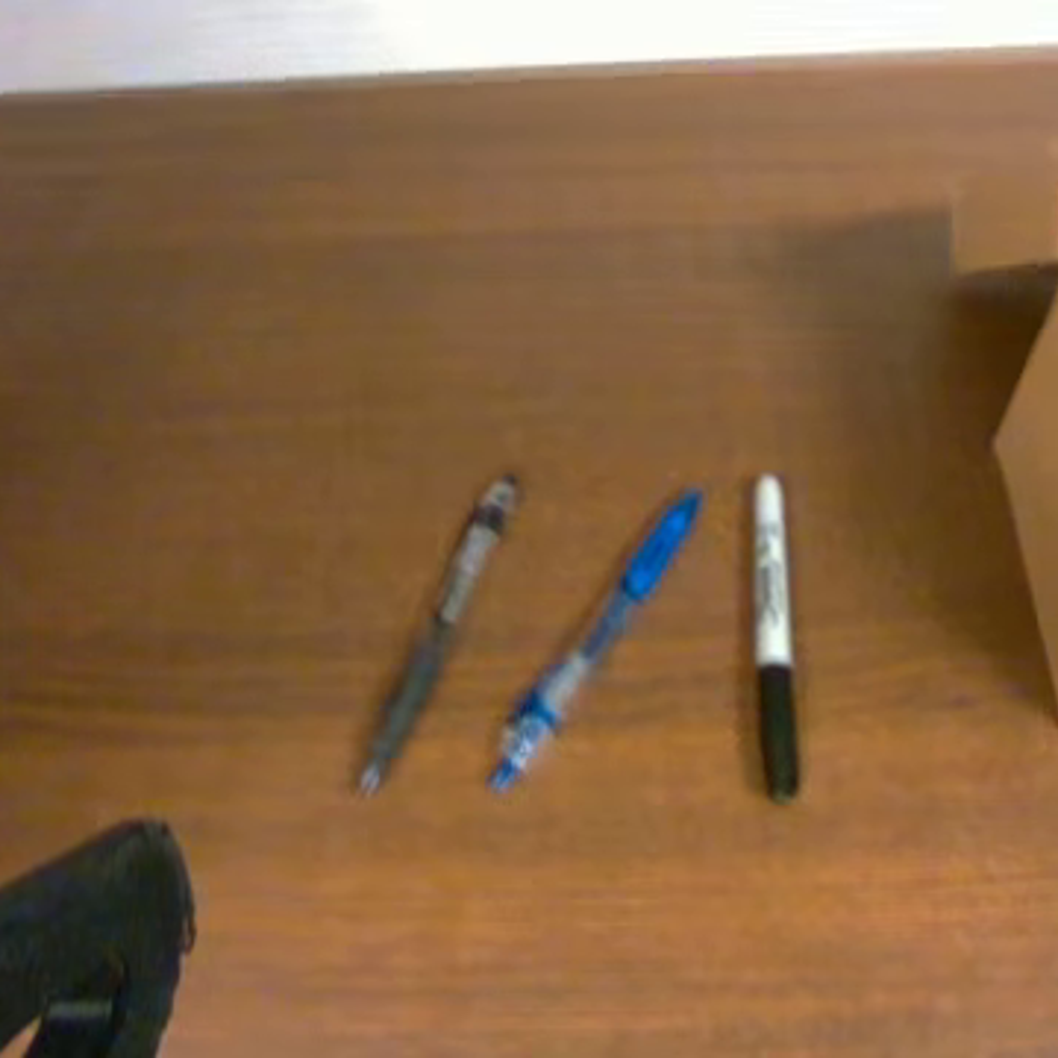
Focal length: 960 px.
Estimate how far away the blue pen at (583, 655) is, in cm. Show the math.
Real span ≈ 13.5 cm
Endpoints: (491, 779), (701, 499)
Span in pixels = sqrt((701 - 491)^2 + (779 - 499)^2) = 350 px
Distance = focal length * real span / span in pixels = 960 * 13.5 / 350 = 37.0 cm
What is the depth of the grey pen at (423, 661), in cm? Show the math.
Real span ≈ 13.5 cm
Endpoints: (364, 794), (507, 478)
Span in pixels = sqrt((507 - 364)^2 + (794 - 478)^2) = 347 px
Distance = focal length * real span / span in pixels = 960 * 13.5 / 347 = 37.3 cm
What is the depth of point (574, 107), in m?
0.555
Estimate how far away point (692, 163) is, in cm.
52.2
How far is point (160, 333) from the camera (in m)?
0.461
